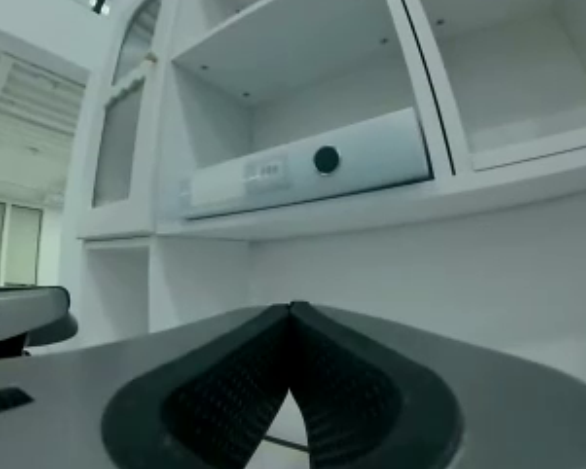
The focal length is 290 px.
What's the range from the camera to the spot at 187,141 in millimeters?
480 millimetres
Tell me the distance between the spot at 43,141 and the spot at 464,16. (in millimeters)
3692 millimetres
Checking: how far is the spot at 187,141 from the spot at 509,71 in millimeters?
562 millimetres
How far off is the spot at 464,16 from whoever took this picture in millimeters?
351 millimetres
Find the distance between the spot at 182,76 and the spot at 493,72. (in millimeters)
550 millimetres
